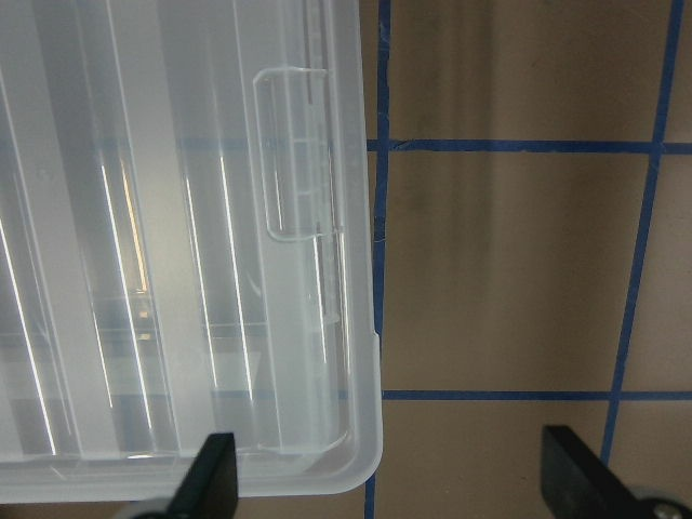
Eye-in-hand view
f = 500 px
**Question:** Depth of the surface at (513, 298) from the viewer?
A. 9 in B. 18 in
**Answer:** B

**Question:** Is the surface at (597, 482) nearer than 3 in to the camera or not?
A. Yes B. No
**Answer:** B

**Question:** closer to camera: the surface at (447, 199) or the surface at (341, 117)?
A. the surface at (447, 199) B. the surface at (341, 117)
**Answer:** B

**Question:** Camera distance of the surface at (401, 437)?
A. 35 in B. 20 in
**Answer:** B

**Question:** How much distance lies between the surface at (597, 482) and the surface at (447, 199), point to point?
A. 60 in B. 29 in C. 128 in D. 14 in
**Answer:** D

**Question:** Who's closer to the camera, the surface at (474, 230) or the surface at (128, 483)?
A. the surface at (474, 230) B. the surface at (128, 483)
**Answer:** B

